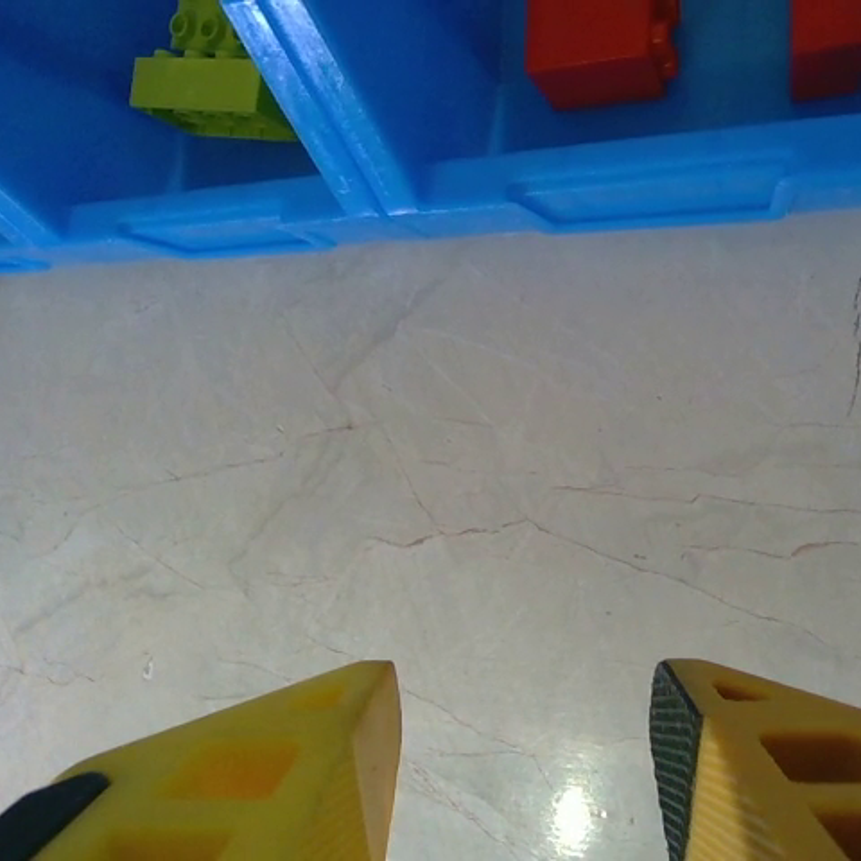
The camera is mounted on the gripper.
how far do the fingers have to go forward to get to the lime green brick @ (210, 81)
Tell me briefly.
Still 223 millimeters.
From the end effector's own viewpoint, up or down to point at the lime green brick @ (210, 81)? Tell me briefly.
I'd say up.
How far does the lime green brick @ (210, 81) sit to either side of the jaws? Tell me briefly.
About 116 millimeters to the left, I think.
